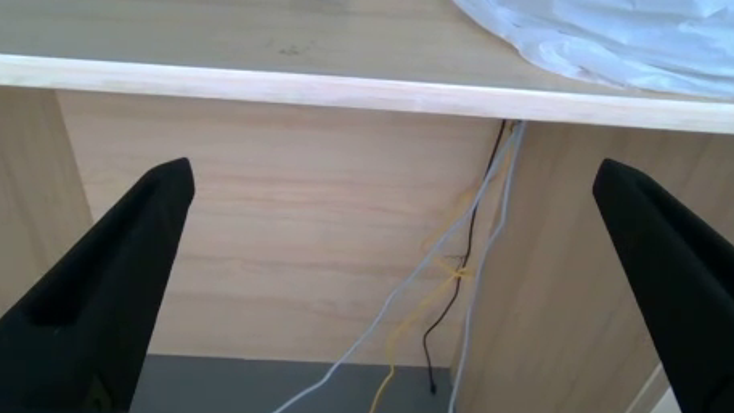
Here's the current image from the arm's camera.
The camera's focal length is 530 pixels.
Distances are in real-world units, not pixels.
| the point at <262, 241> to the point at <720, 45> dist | 84.4 centimetres |
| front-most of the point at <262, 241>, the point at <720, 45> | The point at <720, 45> |
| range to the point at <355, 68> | 29.8 centimetres |
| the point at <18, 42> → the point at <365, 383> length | 103.4 centimetres |
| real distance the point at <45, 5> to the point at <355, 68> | 22.3 centimetres |
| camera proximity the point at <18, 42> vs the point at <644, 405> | The point at <18, 42> |
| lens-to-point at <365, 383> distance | 118.3 centimetres |
